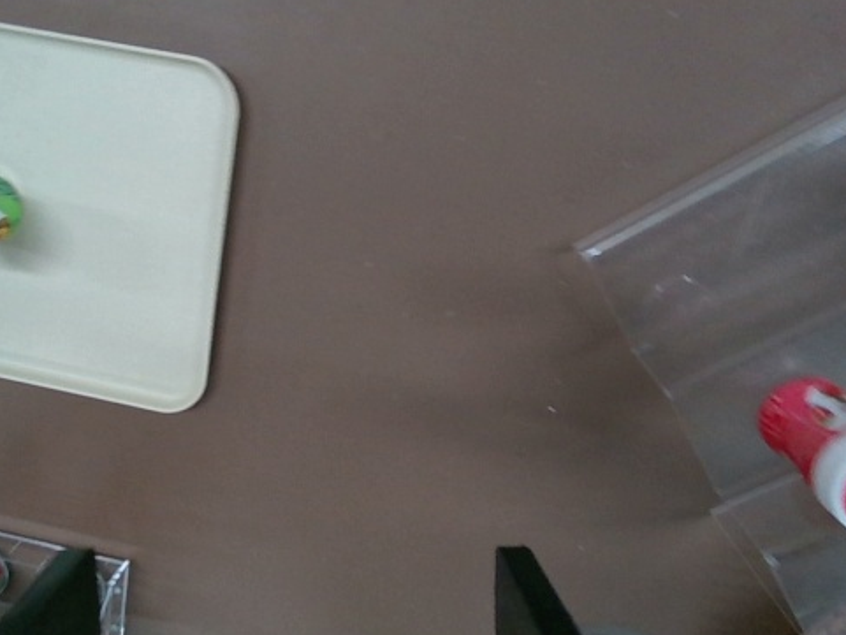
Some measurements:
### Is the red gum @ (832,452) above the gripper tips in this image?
yes

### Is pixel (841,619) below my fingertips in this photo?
yes

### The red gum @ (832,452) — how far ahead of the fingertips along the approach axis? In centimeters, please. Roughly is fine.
~17 centimeters

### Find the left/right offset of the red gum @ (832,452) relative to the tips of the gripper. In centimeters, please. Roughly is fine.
25 centimeters right

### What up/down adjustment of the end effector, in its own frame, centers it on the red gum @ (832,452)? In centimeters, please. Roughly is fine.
3 centimeters down

